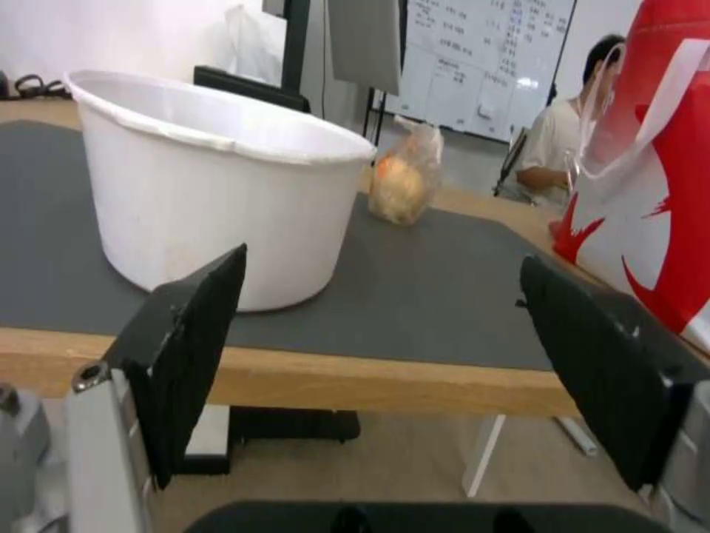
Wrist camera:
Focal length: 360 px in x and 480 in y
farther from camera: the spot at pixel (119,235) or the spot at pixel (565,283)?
The spot at pixel (119,235).
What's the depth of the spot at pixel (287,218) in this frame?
Somewhere near 23 cm.
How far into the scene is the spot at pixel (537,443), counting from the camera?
151 cm or so.
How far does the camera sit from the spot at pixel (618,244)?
Maybe 49 cm.
